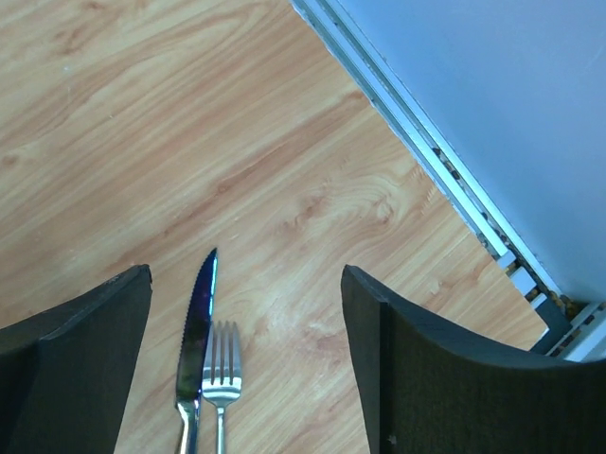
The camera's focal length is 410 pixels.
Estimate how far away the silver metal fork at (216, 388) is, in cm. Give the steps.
Physical size: about 2.7 cm
Edge pixels: (202, 388), (240, 388)
Size in pixels = 240 - 202 = 38 px
Depth = focal length * physical size / size in pixels = 410 * 2.7 / 38 = 29.1 cm
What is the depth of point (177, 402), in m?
0.290
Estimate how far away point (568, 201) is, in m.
0.314
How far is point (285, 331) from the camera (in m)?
0.309
